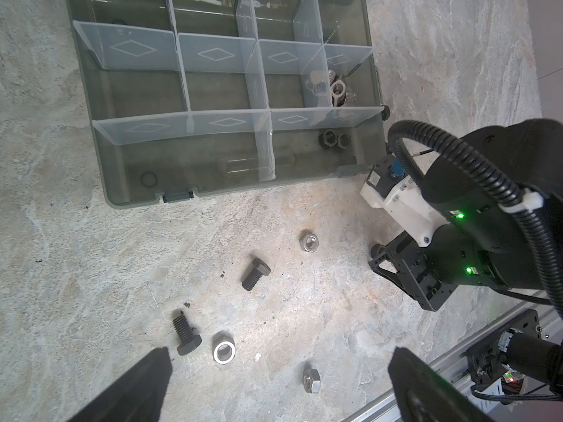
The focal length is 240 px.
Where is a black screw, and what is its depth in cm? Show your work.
Pixel: (260, 270)
Opposite edges: (242, 285), (265, 263)
Size in the image = √((265 - 242)² + (285 - 263)²) = 32 px
Actual size ≈ 3.7 cm
Depth = focal length × actual size / size in the image = 240 × 3.7 / 32 = 27.8 cm
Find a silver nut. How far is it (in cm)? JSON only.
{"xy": [311, 377], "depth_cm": 29.0}
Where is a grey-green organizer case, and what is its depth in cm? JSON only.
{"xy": [206, 81], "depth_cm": 26.4}
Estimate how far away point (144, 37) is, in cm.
20.2
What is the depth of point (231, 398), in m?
0.273
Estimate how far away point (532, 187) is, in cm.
12.8
